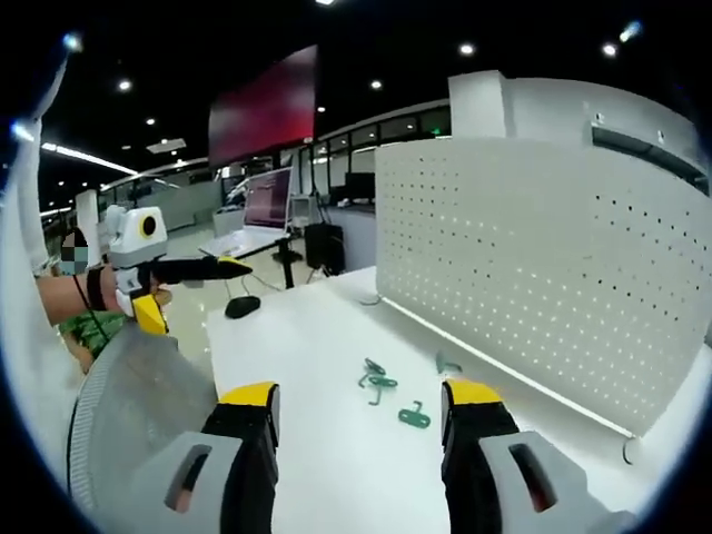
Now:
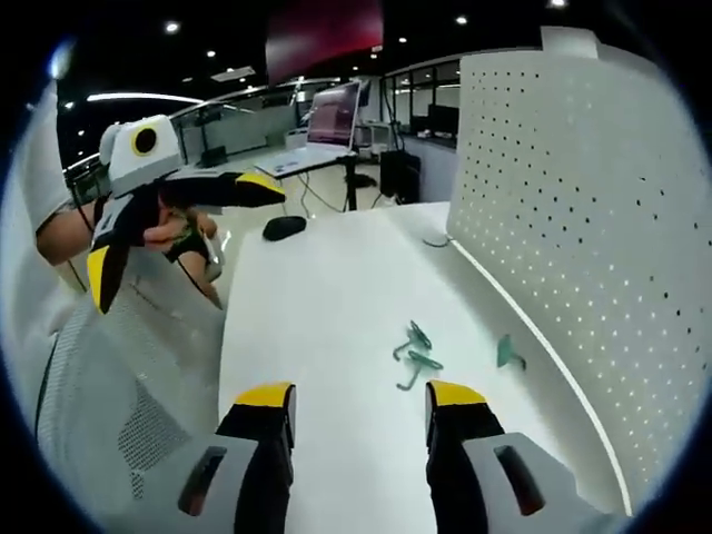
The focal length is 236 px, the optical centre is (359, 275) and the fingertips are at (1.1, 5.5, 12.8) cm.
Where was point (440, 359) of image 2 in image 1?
[394, 378]
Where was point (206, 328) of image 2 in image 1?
[198, 395]
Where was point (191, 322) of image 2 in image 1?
[187, 388]
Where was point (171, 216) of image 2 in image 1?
[160, 291]
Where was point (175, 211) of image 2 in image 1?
[163, 287]
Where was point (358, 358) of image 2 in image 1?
[333, 392]
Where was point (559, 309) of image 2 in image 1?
[484, 328]
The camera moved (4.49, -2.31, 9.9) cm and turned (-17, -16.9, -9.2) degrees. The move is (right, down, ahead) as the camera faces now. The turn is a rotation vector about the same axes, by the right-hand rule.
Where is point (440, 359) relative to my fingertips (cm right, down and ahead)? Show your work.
Match in image 1: (394, 378)
Lens distortion: too large to triangulate
Depth ≈ 25.3 cm
Right of the camera ≈ 9.4 cm
Down from the camera ≈ 9.9 cm
From the fingertips = (right, down, depth) − fingertips = (9.4, 9.9, 25.3) − (1.1, 5.5, 12.8) = (8.3, 4.4, 12.5) cm
Between the fingers? no
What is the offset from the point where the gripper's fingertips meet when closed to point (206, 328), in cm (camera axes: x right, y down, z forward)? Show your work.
Match in image 1: (198, 395)
Lens distortion: too large to triangulate
Depth ≈ 27.0 cm
Right of the camera ≈ -21.3 cm
Down from the camera ≈ 7.5 cm
From the fingertips = (right, down, depth) − fingertips = (-21.3, 7.5, 27.0) − (1.1, 5.5, 12.8) = (-22.4, 2.0, 14.2) cm
Between the fingers? no
